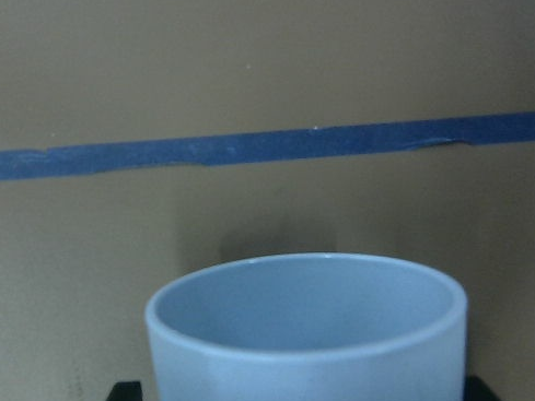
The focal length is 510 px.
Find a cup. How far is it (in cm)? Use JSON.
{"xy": [299, 360], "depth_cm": 10.8}
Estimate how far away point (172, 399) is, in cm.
12.4
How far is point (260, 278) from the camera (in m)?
0.16
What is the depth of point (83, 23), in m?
0.17
